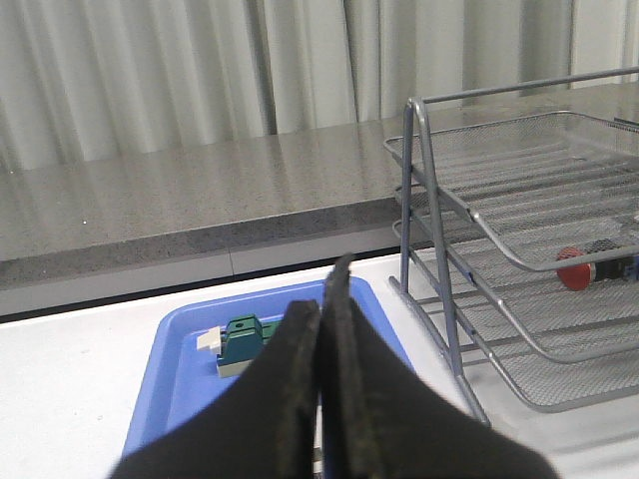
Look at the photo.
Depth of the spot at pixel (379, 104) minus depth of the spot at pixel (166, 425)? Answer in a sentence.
The front-to-back separation from the spot at pixel (166, 425) back to the spot at pixel (379, 104) is 0.752 metres.
